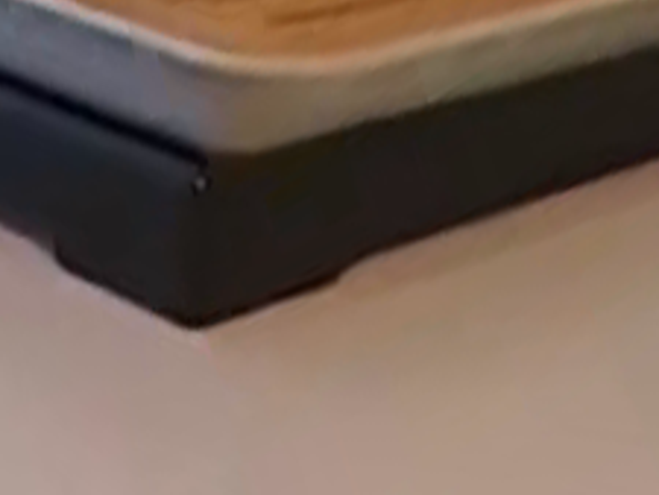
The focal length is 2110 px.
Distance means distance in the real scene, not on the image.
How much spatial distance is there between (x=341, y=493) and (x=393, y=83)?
0.314ft

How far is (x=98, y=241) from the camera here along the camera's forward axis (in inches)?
16.49

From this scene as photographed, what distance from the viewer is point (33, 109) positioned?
16.90 inches

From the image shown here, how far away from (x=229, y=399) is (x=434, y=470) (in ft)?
0.254

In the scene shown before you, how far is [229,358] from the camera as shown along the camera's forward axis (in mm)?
402

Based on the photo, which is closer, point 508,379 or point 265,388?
point 265,388

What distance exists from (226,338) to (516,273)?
0.083 meters

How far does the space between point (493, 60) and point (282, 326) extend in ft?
0.264

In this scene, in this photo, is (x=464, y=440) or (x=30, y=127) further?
(x=464, y=440)

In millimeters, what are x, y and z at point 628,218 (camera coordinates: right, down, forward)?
(67, -7, 472)

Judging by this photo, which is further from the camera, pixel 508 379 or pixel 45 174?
pixel 508 379

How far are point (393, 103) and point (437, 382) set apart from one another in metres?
0.065

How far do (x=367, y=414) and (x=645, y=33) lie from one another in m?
0.108

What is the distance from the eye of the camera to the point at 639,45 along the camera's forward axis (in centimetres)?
47.5

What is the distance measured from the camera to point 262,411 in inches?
16.70

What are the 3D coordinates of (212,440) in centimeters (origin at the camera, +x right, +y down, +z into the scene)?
(-2.4, 3.9, 42.5)

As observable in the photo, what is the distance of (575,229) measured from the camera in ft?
1.512

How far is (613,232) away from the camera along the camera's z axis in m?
0.472

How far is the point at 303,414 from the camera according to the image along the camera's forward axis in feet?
1.417

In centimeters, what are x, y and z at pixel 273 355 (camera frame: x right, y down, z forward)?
(-1.1, 2.1, 40.9)

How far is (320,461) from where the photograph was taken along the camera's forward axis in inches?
17.66
